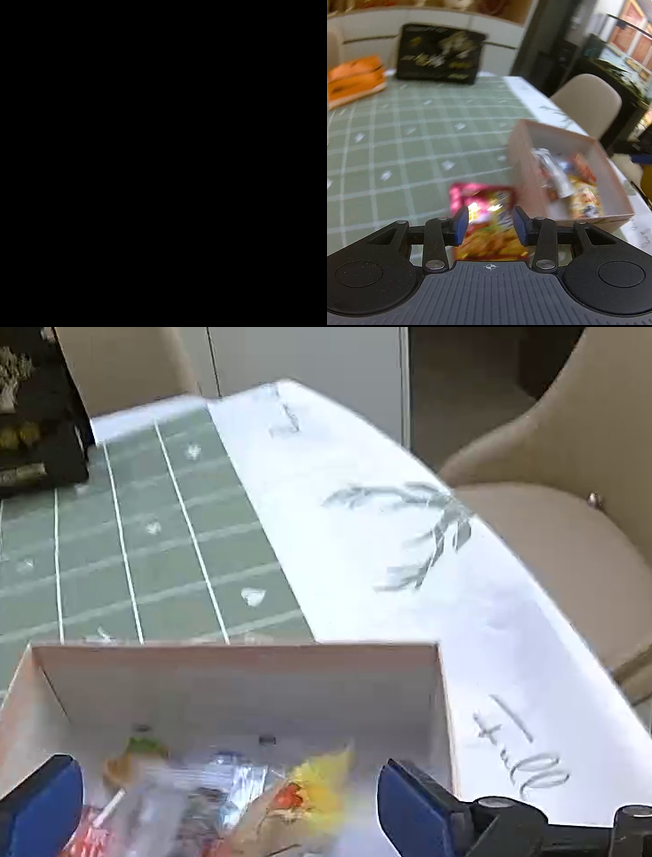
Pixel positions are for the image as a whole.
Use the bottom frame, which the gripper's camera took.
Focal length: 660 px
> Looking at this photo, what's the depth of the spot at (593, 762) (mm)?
306 mm.
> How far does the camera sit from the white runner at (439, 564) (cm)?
42.1 cm.
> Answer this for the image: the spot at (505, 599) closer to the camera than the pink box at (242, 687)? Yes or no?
No.
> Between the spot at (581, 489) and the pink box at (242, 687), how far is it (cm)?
86.6 cm.
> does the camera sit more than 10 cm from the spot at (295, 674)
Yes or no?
Yes.
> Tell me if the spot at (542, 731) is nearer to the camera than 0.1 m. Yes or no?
No.
